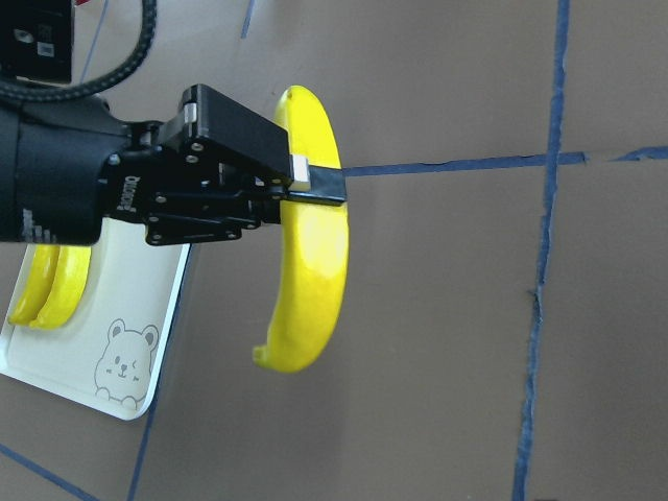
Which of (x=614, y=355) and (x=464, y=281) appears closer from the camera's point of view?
(x=614, y=355)

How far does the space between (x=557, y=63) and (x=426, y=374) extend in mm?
284

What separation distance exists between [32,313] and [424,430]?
56.6cm

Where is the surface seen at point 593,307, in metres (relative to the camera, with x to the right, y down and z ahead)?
(0.185, 0.042, 0.346)

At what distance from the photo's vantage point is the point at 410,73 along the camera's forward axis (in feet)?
1.60

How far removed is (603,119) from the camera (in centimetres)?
37.6

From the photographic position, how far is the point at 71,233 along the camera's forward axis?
0.22m

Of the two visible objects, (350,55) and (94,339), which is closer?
(350,55)

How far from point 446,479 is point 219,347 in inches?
10.68

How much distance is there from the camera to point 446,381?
15.23 inches

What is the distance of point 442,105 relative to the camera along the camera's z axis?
0.46 m

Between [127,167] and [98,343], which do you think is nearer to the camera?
[127,167]

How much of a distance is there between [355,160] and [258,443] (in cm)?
29.5

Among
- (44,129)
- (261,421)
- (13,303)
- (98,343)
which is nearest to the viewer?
(44,129)

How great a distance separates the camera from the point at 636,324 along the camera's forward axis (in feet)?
1.08

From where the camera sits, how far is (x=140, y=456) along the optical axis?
542 mm

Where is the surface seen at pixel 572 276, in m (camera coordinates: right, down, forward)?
(0.176, 0.020, 0.359)

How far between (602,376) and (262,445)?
0.30 metres

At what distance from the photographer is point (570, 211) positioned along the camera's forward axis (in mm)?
371

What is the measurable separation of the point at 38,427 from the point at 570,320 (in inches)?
26.78

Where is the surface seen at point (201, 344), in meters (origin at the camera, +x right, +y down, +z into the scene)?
(-0.149, 0.107, 0.539)

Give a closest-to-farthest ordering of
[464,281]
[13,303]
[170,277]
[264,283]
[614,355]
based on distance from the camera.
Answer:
[614,355] < [464,281] < [264,283] < [170,277] < [13,303]

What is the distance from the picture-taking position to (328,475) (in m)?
0.42
